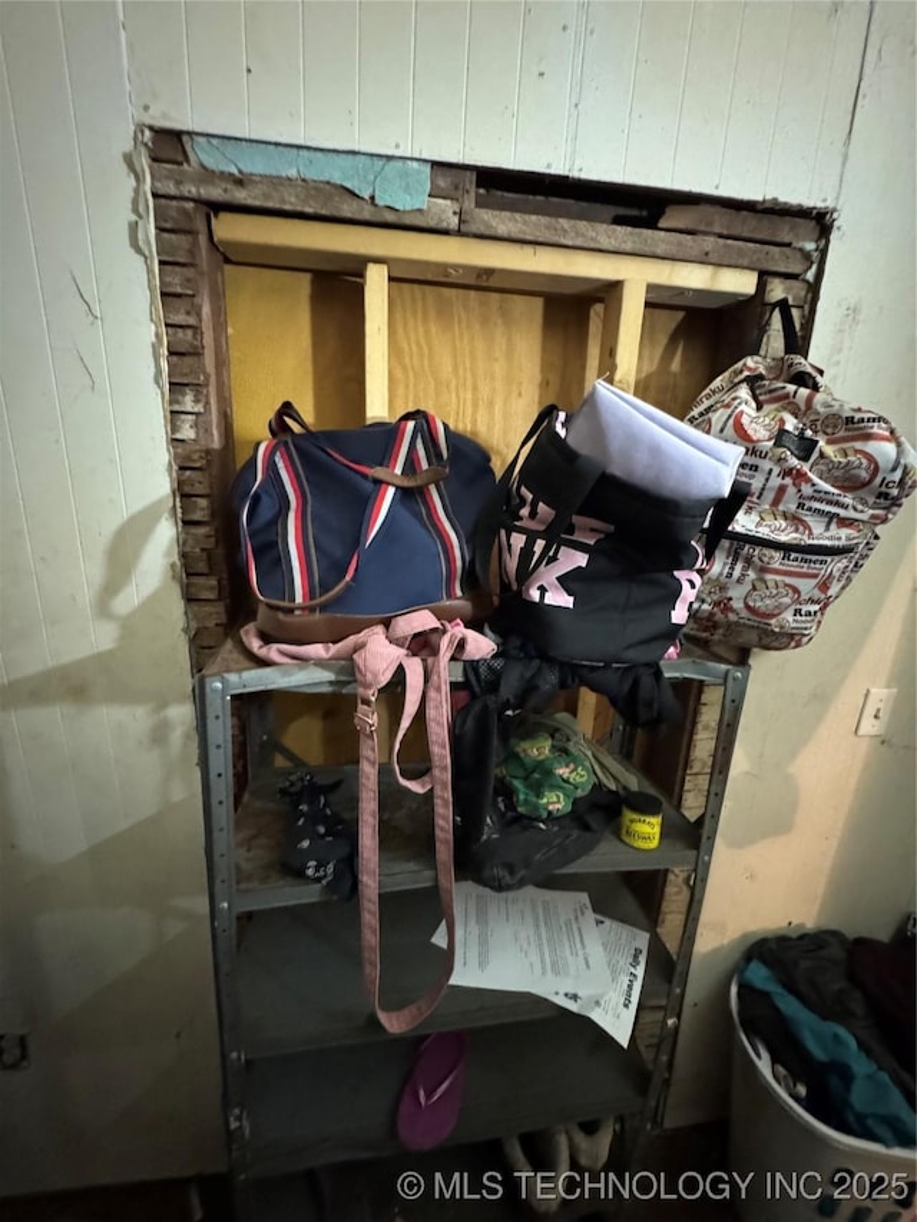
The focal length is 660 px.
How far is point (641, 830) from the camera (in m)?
1.11
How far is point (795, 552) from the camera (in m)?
0.98
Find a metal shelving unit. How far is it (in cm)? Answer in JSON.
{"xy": [317, 976], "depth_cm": 119.9}
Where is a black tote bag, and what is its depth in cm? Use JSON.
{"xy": [593, 555], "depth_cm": 93.4}
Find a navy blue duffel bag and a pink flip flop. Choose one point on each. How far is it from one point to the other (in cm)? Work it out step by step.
Navy blue duffel bag: pixel (358, 523), depth ≈ 96.0 cm
Pink flip flop: pixel (433, 1092), depth ≈ 125.4 cm
Difference across the image ≈ 103.9 cm
Depth difference = 125.4 − 96.0 = 29.4 cm
Total distance = √(difference across the image² + depth difference²) = √(103.9² + 29.4²) = 108.0 cm
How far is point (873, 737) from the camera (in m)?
1.39
